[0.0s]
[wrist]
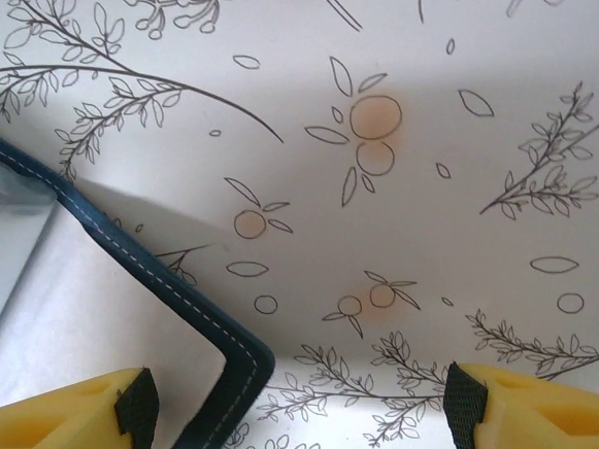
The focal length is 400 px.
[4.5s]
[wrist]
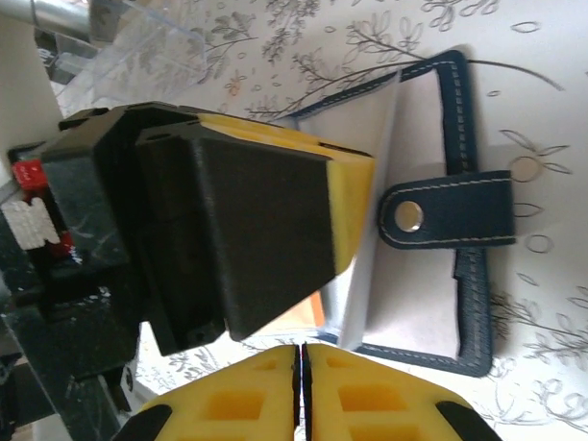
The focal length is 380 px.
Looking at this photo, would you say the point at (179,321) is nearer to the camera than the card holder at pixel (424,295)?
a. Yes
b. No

a

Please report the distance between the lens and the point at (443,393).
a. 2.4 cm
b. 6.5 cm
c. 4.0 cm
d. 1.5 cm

b

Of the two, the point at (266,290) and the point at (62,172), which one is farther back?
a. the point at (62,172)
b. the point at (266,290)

b

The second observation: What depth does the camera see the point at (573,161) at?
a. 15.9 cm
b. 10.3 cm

b

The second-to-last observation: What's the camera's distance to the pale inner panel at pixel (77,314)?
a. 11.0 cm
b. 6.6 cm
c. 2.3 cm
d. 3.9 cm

a

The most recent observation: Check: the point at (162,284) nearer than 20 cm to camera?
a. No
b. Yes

b

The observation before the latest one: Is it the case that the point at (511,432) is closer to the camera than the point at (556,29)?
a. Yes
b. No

a

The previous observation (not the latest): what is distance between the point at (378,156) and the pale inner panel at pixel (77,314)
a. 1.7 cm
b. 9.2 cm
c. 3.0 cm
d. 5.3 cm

b

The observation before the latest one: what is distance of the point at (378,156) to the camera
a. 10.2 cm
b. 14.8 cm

a

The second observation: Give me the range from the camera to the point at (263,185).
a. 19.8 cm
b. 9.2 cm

b

